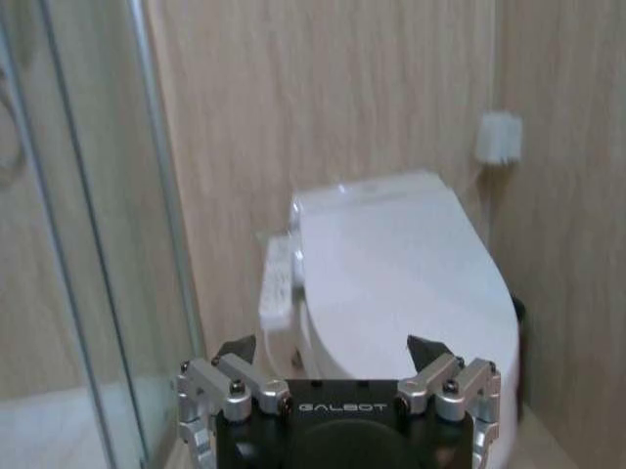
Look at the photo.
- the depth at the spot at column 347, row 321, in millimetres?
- About 494 mm from the camera.
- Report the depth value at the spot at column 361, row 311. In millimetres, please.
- Maybe 503 mm.
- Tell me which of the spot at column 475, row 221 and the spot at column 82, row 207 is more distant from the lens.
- The spot at column 475, row 221 is the more distant one.
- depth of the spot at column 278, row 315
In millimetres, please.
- Approximately 599 mm.
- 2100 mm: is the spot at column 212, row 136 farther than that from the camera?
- no
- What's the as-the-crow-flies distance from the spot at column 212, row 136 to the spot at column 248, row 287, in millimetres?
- Straight line: 379 mm.
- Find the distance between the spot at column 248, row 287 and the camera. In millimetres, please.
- About 1056 mm from the camera.
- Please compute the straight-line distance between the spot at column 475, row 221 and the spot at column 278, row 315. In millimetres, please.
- About 773 mm, straight-line.
